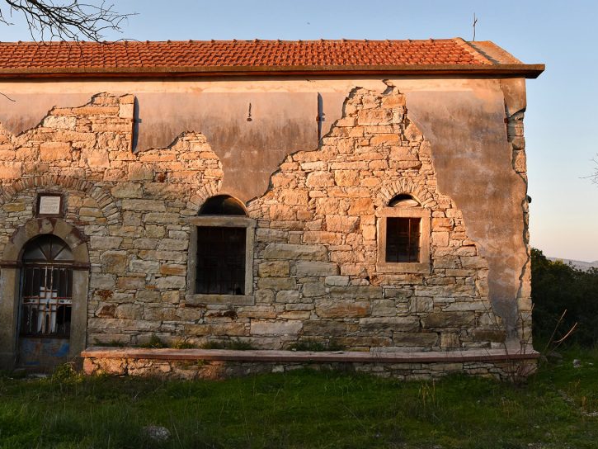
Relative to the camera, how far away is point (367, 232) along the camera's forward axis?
8.52 m

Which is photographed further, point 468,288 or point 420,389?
point 468,288

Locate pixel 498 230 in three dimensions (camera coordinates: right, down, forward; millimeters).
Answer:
(2828, 88, 8494)

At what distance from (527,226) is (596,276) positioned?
6004 mm

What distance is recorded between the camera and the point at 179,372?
7.90 meters

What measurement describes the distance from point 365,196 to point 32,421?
5.28m

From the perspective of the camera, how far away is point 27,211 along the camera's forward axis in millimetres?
8583

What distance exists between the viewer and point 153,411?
6429 millimetres

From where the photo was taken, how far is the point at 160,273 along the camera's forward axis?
8.49 m

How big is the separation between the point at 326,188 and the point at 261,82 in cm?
188

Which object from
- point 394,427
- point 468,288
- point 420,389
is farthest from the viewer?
point 468,288

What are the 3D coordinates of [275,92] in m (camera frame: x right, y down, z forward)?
(-0.35, -1.96, 8.78)

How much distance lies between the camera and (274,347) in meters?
8.34

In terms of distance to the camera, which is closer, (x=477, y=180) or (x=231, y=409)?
(x=231, y=409)

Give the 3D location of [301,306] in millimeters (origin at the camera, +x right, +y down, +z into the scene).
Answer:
(33, 1171, 8437)

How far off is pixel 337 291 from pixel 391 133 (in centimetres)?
242

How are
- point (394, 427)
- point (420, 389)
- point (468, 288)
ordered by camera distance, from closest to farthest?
point (394, 427), point (420, 389), point (468, 288)

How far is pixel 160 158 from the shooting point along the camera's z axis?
8656 millimetres

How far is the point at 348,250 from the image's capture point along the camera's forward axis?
8.50m

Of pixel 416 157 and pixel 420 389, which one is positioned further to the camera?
pixel 416 157

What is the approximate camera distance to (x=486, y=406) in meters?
6.99

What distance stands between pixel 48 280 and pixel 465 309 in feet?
20.0

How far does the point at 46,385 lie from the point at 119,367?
93cm
